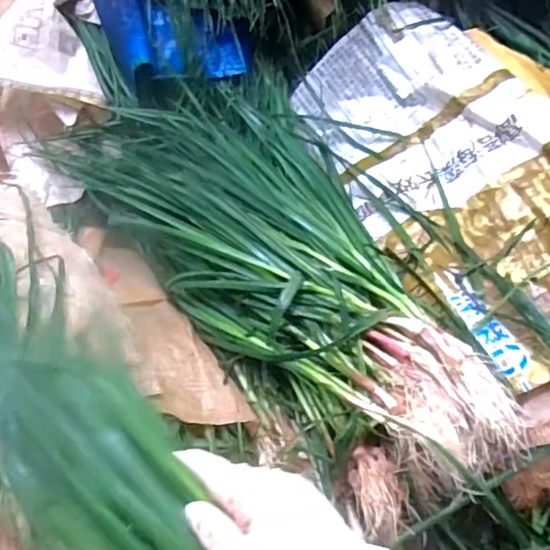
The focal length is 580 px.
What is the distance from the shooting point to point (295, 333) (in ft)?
2.197

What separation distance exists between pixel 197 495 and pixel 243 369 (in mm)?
355

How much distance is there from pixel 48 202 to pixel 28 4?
0.290 meters

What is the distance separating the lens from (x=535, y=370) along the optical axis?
62.4cm

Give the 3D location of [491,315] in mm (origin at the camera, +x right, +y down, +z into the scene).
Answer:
(251, 47, 664)

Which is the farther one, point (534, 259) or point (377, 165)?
point (377, 165)

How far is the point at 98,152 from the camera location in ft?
2.936

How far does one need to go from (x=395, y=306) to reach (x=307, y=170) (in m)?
0.254

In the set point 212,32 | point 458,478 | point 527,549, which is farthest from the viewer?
point 212,32

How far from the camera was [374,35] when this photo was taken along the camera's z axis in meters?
0.858

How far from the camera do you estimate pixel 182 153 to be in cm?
83.6

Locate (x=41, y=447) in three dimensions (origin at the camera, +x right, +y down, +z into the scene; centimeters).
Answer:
(-15.5, 11.5, 39.0)

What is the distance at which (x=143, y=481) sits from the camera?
1.253 ft

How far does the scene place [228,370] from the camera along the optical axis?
734 millimetres

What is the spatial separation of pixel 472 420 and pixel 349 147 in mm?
450

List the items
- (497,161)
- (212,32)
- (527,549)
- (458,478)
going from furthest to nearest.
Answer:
1. (212,32)
2. (497,161)
3. (527,549)
4. (458,478)

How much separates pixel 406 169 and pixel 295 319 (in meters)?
0.295

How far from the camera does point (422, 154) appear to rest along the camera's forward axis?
82.6cm

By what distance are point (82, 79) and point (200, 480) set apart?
2.275 ft

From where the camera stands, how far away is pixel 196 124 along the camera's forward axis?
0.882m

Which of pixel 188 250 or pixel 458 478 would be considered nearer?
pixel 458 478

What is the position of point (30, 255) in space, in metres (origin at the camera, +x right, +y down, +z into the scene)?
(-0.304, -0.024, 0.732)
